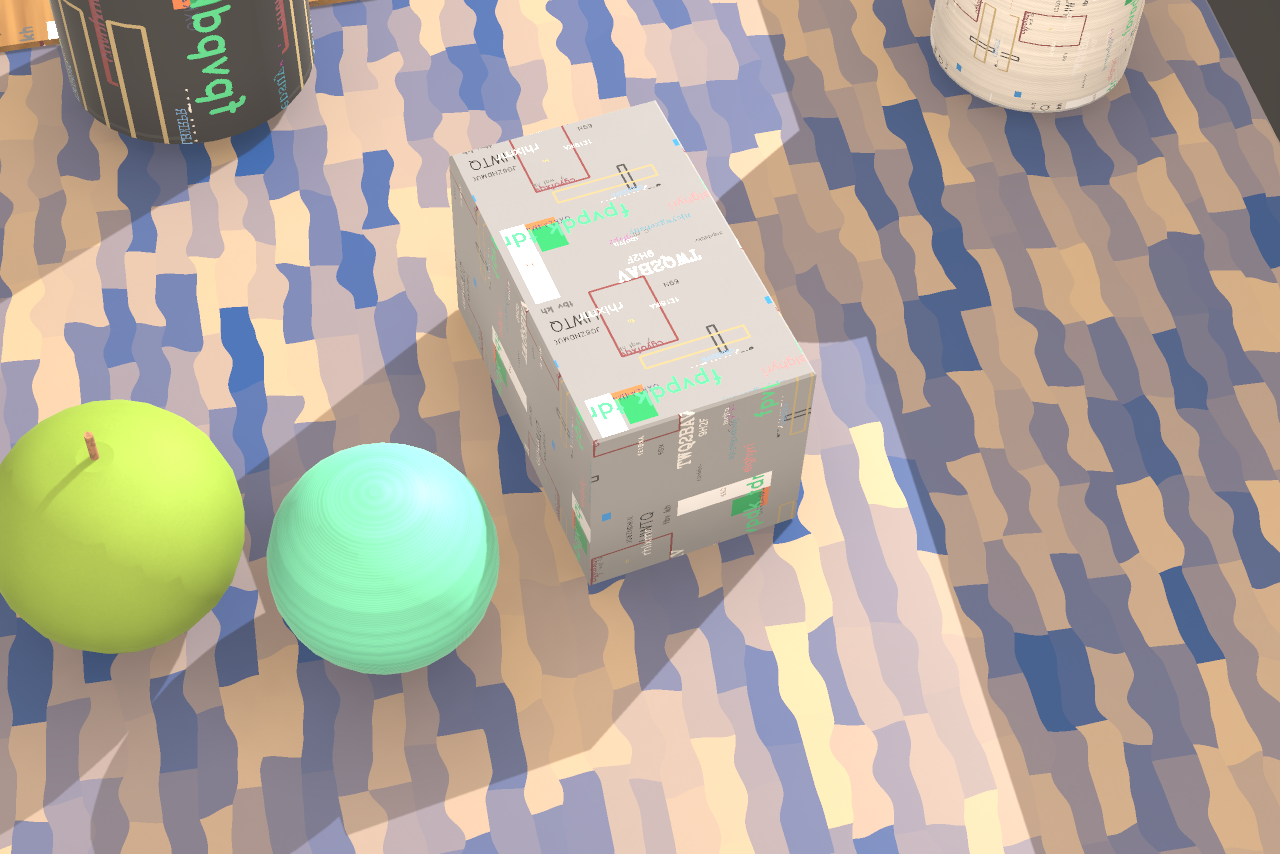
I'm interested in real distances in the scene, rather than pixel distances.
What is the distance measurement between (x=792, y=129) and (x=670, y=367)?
192 millimetres

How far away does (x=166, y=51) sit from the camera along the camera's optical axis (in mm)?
713

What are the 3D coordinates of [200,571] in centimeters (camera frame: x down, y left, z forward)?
(4.1, 12.4, 60.0)

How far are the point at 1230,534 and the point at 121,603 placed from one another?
339 millimetres

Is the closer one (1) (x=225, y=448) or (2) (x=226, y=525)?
(2) (x=226, y=525)

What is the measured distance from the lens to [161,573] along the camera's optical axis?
591 millimetres

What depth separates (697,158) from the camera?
0.763 m

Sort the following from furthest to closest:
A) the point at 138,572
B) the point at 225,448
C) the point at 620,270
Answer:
the point at 225,448 > the point at 620,270 > the point at 138,572

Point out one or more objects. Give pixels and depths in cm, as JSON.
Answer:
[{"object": "ball", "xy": [383, 558], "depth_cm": 58.3}]

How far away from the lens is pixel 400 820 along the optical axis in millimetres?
603

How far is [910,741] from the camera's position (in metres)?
0.623

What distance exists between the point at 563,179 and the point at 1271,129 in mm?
286

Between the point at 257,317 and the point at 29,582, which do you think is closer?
the point at 29,582

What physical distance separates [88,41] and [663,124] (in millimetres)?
203

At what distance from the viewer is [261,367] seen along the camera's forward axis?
700 mm

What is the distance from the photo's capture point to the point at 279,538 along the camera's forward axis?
598 mm

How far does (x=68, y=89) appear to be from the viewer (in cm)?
77.5

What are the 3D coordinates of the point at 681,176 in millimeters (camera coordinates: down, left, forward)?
(-77, -13, 656)
